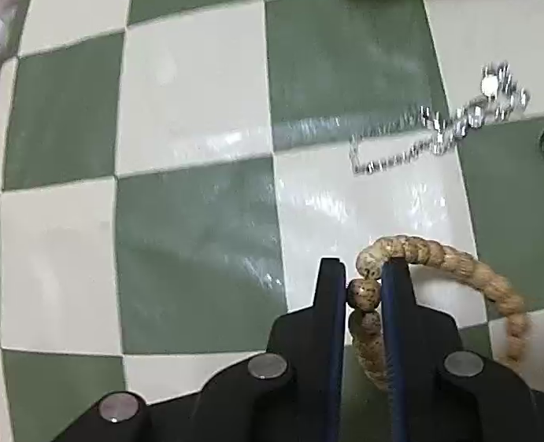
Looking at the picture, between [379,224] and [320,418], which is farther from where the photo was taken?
[379,224]

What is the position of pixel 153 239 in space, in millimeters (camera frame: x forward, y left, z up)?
(209, 52, -9)

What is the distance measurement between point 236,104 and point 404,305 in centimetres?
14.2

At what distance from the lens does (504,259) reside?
6.83 inches

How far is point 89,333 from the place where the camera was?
0.208 metres

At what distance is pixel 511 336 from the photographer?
0.163 m

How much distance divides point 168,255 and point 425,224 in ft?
0.353

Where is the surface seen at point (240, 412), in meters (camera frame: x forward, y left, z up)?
(0.067, 0.005, -0.028)

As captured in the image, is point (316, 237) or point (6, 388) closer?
point (316, 237)

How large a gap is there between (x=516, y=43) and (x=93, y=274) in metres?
0.221

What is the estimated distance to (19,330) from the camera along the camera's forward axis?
21.7cm

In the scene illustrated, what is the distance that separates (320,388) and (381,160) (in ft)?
0.436

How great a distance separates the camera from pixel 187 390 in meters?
0.193

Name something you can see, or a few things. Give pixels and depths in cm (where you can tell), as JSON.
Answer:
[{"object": "worktop", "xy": [198, 98], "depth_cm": 21.6}, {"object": "beaded bracelet", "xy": [458, 263]}]

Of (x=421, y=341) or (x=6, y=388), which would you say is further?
(x=6, y=388)

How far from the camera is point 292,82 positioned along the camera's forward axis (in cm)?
20.7

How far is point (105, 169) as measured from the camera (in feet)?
0.724

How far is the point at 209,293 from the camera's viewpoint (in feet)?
0.651
